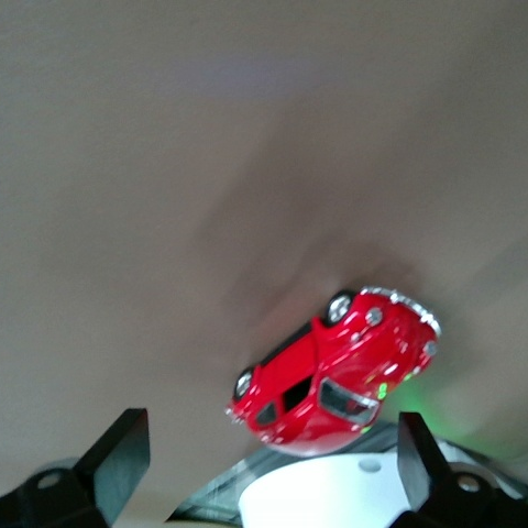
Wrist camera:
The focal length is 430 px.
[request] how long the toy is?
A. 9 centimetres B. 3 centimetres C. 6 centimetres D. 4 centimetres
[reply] A
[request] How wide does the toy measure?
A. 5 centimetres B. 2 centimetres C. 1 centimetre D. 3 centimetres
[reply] A
